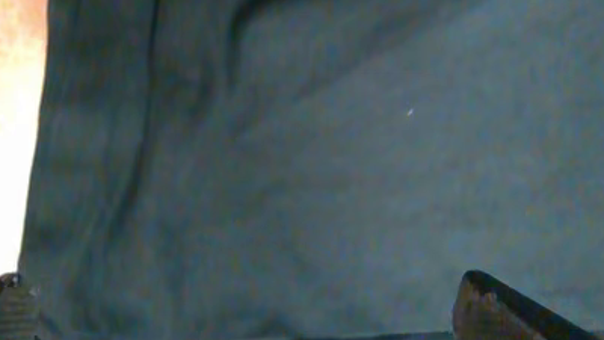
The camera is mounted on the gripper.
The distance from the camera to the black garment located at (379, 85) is 0.206 m.
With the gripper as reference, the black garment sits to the right.
